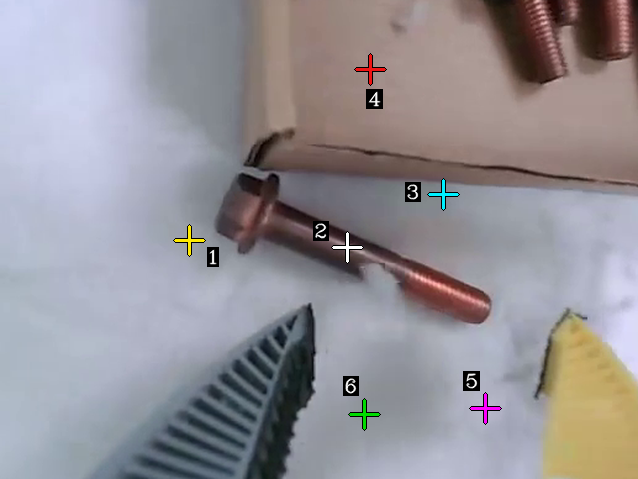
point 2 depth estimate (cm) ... 14.4
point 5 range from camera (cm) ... 16.3
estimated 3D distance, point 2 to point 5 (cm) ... 6.6
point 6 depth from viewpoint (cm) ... 15.3
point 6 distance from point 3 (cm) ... 6.6
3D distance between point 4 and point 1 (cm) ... 6.8
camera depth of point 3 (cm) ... 16.3
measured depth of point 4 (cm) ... 15.4
